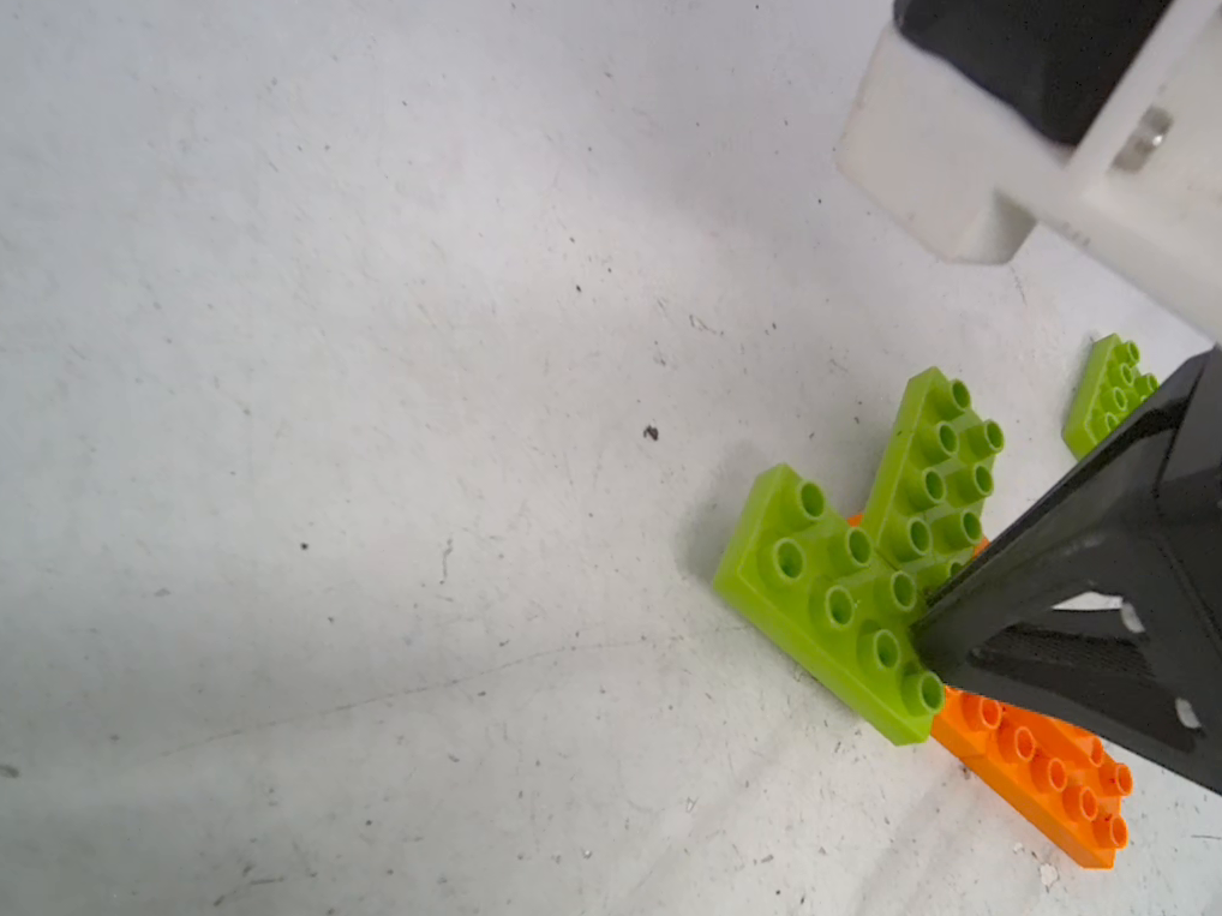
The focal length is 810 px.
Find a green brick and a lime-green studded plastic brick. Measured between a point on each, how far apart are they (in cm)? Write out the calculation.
Green brick: pixel (936, 478), depth ≈ 20.8 cm
Lime-green studded plastic brick: pixel (809, 582), depth ≈ 18.0 cm
Gap across the image ≈ 4.4 cm
Depth gap = 20.8 − 18.0 = 2.8 cm
Distance = √(gap across the image² + depth gap²) = √(4.4² + 2.8²) = 5.2 cm
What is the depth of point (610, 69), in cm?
19.9
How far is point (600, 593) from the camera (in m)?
0.16
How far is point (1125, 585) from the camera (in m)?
0.13
